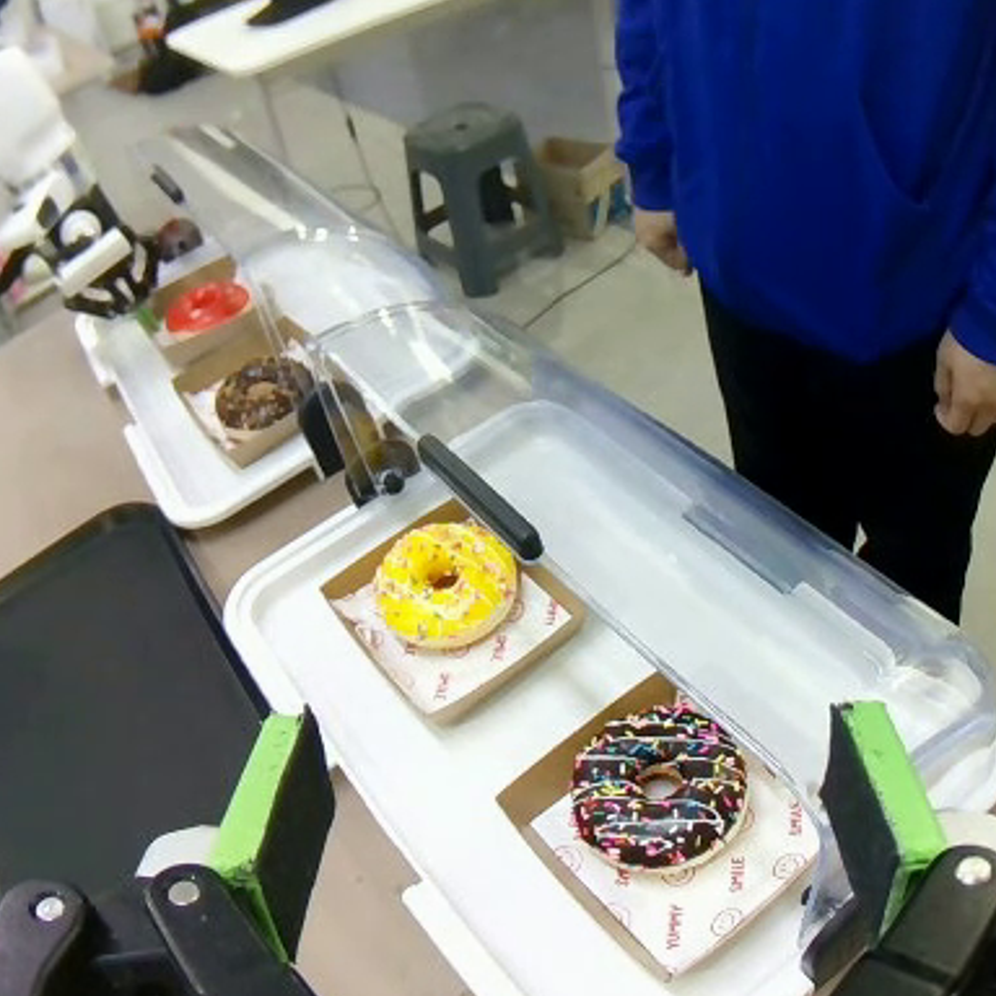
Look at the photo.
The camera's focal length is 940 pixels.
To place the yellow donut @ 447,582 at the dark sprinkled donut @ 667,743, the robot would have to move it horizontally to the right in the image.
the way the large black plastic tray @ 97,709 has to move sideways to be horizontally centred in the shot: right.
The way the dark sprinkled donut @ 667,743 must go, vertically in the frame, to land at the yellow donut @ 447,582 is up.
